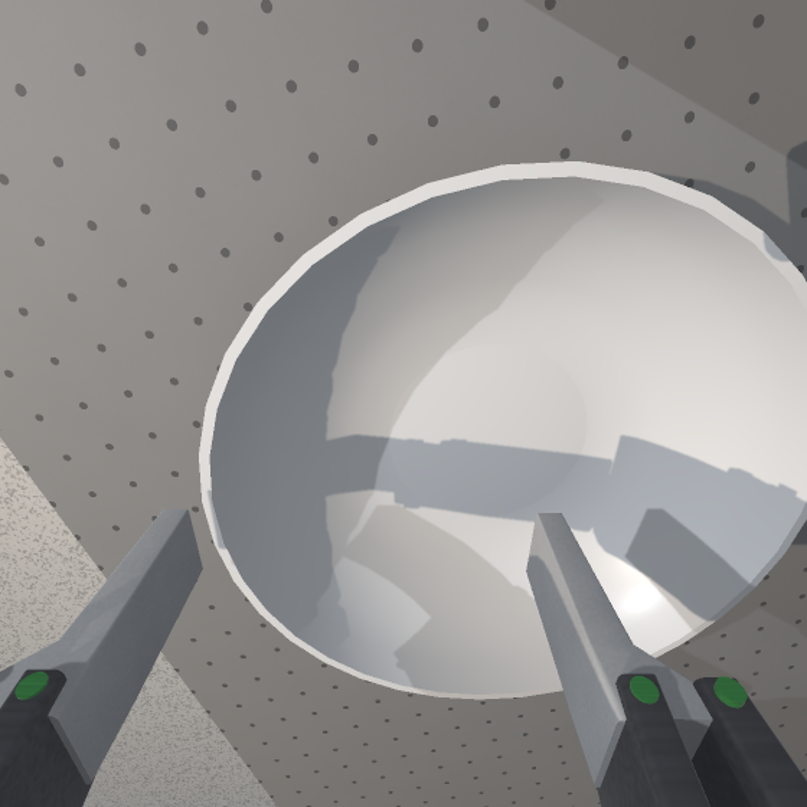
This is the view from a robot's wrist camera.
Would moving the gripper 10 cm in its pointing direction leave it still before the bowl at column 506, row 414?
no
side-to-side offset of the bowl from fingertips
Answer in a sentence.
The lateral shift required before the jaws line up with the bowl is 5.0 cm right.
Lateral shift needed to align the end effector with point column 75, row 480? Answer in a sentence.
To line the gripper up with point column 75, row 480, it needs to move 12.2 cm left.
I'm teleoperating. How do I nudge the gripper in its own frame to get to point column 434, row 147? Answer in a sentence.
For the tool tip to get to point column 434, row 147, move it 2.1 cm right, 10.1 cm up and 5.9 cm forward.
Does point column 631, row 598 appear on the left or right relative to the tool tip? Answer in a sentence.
In the photo, point column 631, row 598 is found to the right of the gripper.
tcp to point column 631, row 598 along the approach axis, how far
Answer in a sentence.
The remaining forward travel before the fingers are even with point column 631, row 598 is 3.0 cm.
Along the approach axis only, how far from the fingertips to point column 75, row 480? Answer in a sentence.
Ignoring sideways offset, point column 75, row 480 is ahead of the fingertips along the gripper's axis by 5.5 cm.
